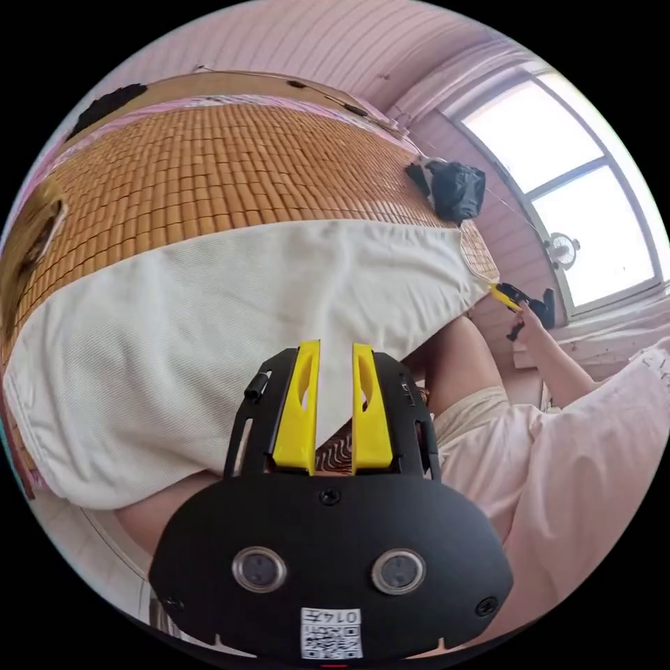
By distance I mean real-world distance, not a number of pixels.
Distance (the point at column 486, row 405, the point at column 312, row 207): 0.464m
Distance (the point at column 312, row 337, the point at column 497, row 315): 1.790m
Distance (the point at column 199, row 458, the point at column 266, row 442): 0.159m
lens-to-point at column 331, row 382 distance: 0.242m
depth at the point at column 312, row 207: 0.298m
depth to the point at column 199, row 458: 0.146m
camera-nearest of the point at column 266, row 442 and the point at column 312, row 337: the point at column 266, row 442
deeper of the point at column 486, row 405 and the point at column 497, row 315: the point at column 497, row 315
